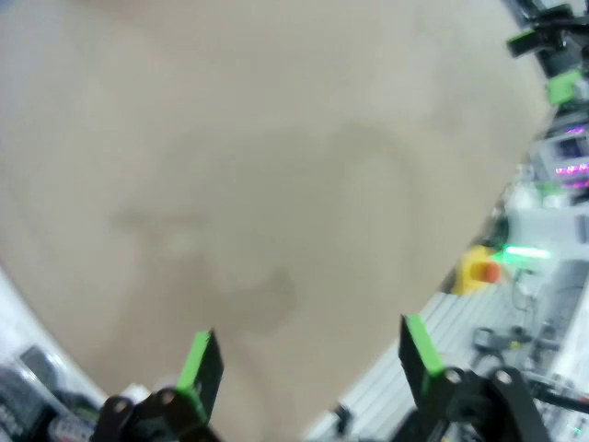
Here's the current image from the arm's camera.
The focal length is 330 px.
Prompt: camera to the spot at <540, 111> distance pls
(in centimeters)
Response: It's about 53.0 centimeters away.

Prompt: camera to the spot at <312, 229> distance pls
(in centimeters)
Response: It's about 32.3 centimeters away.

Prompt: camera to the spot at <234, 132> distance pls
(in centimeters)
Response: It's about 29.3 centimeters away.

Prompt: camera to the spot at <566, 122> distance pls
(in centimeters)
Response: It's about 170.1 centimeters away.

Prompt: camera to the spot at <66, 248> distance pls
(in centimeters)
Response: It's about 23.2 centimeters away.

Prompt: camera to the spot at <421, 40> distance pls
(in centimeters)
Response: It's about 39.4 centimeters away.

